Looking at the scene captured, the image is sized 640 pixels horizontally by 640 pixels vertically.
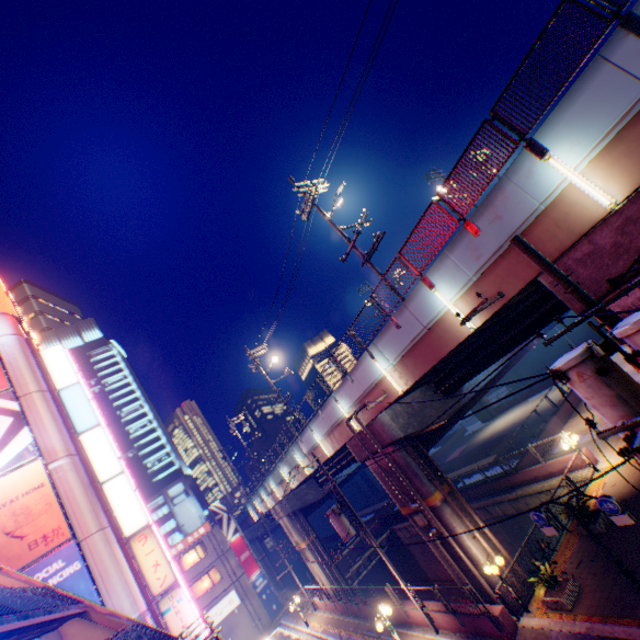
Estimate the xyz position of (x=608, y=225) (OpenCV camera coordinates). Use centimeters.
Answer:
(623, -203, 757)

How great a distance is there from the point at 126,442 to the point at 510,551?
220 feet

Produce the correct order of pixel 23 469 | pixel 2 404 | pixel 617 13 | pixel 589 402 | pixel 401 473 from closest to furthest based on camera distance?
pixel 589 402 < pixel 617 13 < pixel 401 473 < pixel 23 469 < pixel 2 404

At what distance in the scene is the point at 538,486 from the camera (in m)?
21.5

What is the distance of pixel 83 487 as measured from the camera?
18.9m

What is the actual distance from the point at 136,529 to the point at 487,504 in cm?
2356

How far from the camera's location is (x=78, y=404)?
2254 cm

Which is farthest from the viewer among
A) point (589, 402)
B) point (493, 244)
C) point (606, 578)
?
point (606, 578)

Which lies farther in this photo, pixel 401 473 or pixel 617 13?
pixel 401 473

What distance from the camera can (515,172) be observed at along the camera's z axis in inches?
365

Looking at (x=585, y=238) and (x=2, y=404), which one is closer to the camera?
(x=585, y=238)

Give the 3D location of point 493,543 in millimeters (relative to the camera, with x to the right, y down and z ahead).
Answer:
(7722, 9916, 15322)

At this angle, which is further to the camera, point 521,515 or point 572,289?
point 521,515

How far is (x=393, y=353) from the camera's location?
15123mm

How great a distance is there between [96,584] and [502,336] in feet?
72.1

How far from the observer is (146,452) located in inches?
2672

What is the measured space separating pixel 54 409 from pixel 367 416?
728 inches

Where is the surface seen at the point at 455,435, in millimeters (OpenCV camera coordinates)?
(20539, 17582, 52626)

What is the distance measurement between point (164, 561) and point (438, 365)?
18329 millimetres

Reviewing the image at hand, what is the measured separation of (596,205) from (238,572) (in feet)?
152

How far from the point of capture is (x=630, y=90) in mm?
7203

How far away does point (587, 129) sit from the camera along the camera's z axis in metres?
7.90

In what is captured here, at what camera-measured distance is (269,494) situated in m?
37.5
